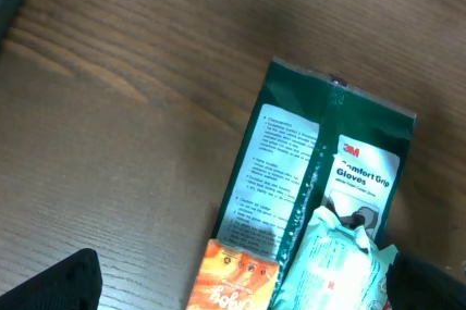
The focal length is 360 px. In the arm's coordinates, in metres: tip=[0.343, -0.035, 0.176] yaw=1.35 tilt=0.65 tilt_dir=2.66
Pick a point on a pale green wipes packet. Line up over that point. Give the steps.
Pale green wipes packet: pixel (332, 295)
Where the gripper would land: (193, 227)
Gap right in the picture ≈ 0.094 m
Gap up in the picture ≈ -0.044 m
Picture right, in the arm's axes = (cos(yaw), sin(yaw)) = (cos(1.35), sin(1.35)) = (0.219, 0.976)
Picture up, in the arm's axes = (-sin(yaw), cos(yaw)) = (-0.976, 0.219)
Move = gap right * picture right + gap up * picture up = 0.094 * (0.219, 0.976) + (-0.044) * (-0.976, 0.219) = (0.064, 0.082) m
Target = tip + move = (0.343, -0.035) + (0.064, 0.082) = (0.407, 0.047) m
Distance to move = sqrt(0.064^2 + 0.082^2) = 0.104 m
Lined up before moving (within 0.02 m)? 0.104 >= 0.02, so no
